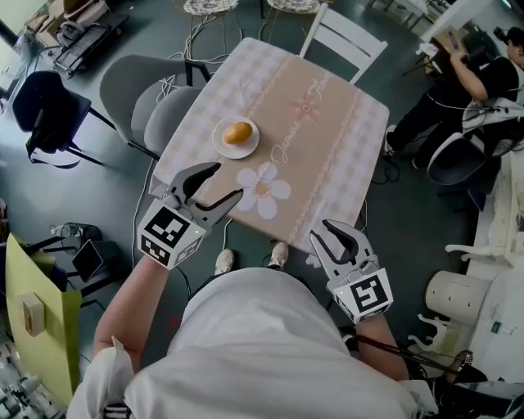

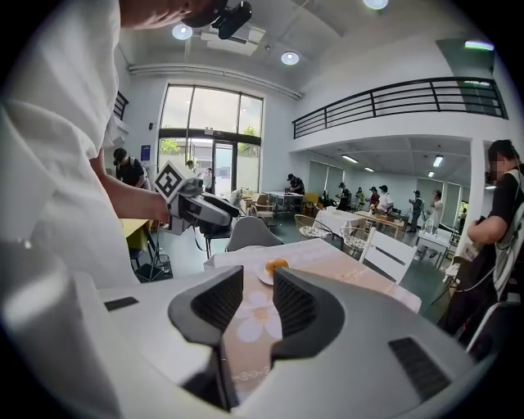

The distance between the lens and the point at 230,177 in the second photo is 422 cm.
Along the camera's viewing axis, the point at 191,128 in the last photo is 325 cm out.
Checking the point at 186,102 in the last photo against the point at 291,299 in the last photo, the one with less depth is the point at 291,299 in the last photo.
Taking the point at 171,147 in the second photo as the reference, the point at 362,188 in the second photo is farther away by 192 cm.
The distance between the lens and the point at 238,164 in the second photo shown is 421 cm.
